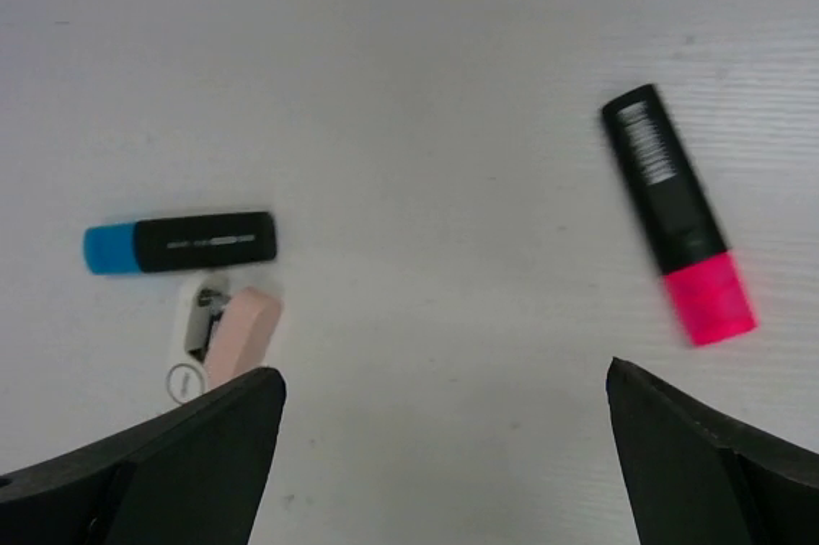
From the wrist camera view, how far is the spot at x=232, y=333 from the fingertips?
The gap between the jaw tips and the spot at x=232, y=333 is about 15.5 centimeters.

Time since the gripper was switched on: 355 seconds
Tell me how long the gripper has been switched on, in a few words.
355 seconds

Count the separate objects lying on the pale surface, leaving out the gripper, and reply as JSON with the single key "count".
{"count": 3}

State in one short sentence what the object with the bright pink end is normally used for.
It looks like a highlighter, which is used for marking text in a bright colour.

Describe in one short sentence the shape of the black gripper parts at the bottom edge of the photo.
They are wedge-like and taper towards their tips.

